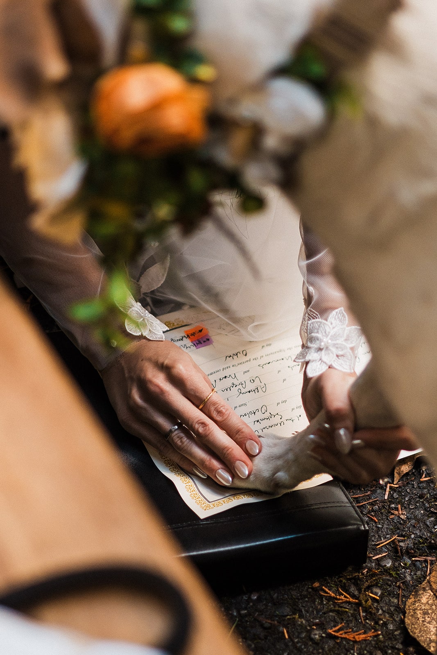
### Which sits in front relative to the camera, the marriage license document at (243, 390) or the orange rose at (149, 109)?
It's the orange rose.

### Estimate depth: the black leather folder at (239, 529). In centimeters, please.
Roughly 73.9 centimeters from the viewpoint.

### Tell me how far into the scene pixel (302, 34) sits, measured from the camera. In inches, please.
About 18.0 inches from the camera.

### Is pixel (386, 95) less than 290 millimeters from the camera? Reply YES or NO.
NO.

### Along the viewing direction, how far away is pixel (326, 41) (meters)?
Looks like 0.462 meters.

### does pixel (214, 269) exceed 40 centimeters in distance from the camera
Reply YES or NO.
YES.

